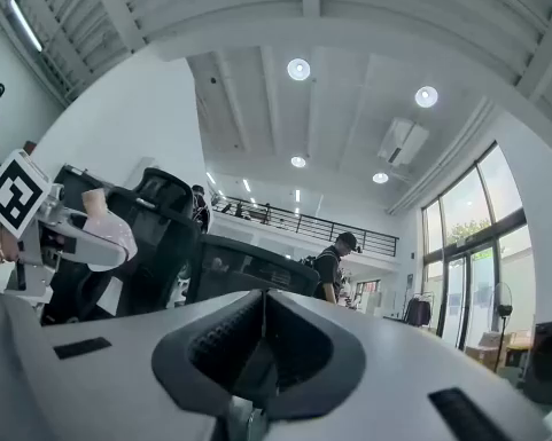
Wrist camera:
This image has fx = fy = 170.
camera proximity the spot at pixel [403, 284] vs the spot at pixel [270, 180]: spot at pixel [403, 284]
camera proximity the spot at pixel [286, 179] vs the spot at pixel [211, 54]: spot at pixel [211, 54]
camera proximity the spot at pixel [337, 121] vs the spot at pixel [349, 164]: spot at pixel [337, 121]
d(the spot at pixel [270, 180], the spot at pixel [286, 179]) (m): 0.62
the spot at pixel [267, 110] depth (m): 4.85
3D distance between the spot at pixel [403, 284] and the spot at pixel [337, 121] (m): 5.52
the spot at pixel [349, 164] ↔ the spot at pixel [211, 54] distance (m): 5.67
